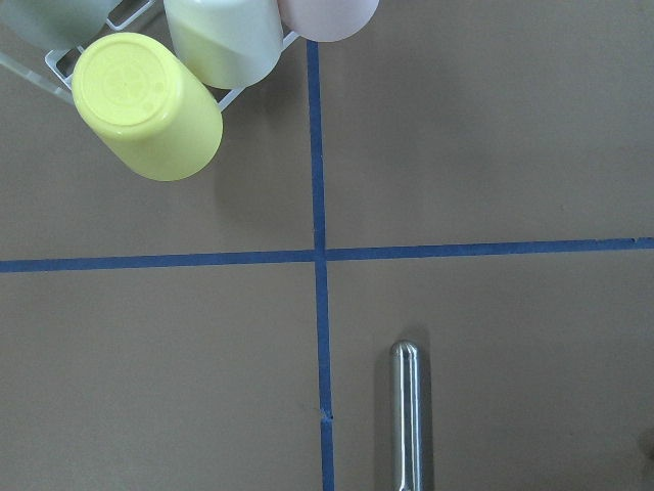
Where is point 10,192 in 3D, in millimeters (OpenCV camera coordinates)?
(-268, -47, 401)

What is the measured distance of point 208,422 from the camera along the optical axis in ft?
1.311

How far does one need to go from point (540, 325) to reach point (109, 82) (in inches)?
14.25

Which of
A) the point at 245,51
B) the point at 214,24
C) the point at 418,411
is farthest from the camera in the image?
the point at 418,411

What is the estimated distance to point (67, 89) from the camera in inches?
15.77

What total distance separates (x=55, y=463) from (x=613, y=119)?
0.554 m

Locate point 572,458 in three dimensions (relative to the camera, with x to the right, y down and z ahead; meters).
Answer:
(0.207, 0.177, 0.399)

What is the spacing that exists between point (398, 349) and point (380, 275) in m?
0.062

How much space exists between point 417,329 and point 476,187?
12.9 centimetres

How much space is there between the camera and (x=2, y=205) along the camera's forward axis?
0.401m

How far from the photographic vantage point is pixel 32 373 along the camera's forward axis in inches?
15.76

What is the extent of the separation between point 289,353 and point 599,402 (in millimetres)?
264

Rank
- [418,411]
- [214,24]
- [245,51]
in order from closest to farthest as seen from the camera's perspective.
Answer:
[214,24], [245,51], [418,411]

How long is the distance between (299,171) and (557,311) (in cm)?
24.6

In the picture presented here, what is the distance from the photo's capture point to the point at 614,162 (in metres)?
0.399

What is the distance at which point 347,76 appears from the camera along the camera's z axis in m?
0.400

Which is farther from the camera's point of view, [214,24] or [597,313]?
[597,313]

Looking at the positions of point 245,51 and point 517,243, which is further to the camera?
point 517,243

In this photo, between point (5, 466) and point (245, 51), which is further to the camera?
point (5, 466)

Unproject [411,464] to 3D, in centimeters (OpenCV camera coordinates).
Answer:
(6.8, 17.6, 38.6)

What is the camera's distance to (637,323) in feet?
1.309

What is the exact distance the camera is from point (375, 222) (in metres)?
0.400

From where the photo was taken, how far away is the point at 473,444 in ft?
1.310
